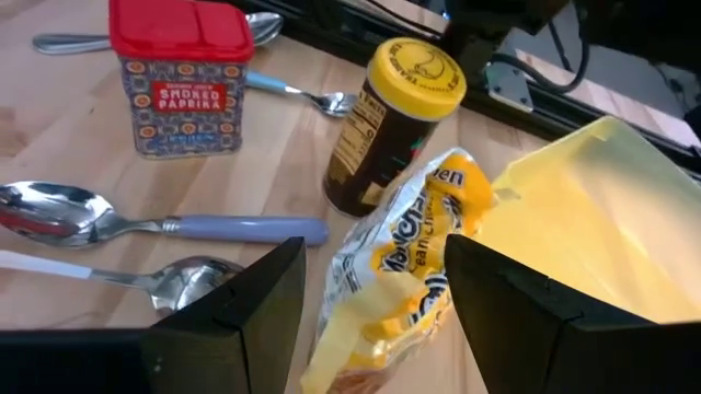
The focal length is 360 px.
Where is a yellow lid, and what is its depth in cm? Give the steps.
Location: (417, 79)
Edges: (374, 57), (461, 100)
Size in the image = √((461 - 374)² + (100 - 57)²) = 97 px
Actual size ≈ 4.6 cm
Distance = focal length × actual size / size in the image = 360 × 4.6 / 97 = 17.1 cm
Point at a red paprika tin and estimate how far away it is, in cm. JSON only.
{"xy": [179, 89], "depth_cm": 18.9}
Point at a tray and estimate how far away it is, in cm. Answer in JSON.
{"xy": [593, 219], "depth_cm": 32.3}
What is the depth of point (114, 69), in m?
0.251
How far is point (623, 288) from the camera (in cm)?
28.4
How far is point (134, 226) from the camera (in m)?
0.190
